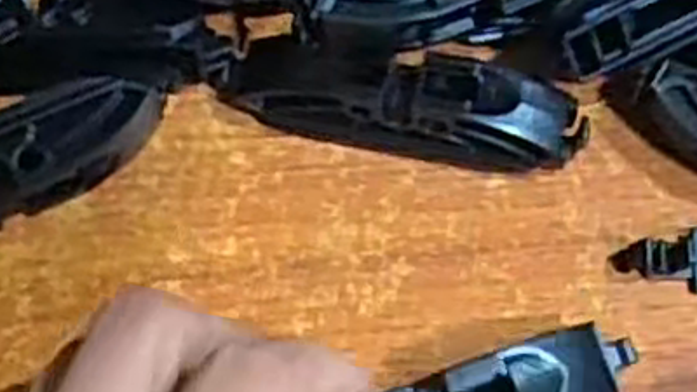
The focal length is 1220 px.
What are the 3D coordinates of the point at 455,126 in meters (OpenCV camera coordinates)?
(0.023, -0.015, 0.258)

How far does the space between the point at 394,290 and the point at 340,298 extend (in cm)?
1.2

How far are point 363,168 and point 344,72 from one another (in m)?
0.022

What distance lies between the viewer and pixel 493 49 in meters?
0.281

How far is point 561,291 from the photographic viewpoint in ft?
0.835

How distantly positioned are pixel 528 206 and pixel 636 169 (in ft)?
0.086

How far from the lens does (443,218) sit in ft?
0.865

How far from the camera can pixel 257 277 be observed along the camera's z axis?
0.853 ft

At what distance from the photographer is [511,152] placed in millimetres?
262

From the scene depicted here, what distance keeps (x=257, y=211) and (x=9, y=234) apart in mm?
53

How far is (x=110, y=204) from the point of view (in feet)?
0.881

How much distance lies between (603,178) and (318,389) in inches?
3.71

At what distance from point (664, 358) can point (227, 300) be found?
9.2 cm

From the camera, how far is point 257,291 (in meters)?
0.259

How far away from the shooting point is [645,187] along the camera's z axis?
0.265 metres

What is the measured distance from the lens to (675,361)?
24.5cm

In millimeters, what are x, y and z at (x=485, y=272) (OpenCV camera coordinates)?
(29, 16, 258)

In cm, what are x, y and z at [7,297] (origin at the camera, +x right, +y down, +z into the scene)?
(-7.1, 2.1, 26.1)
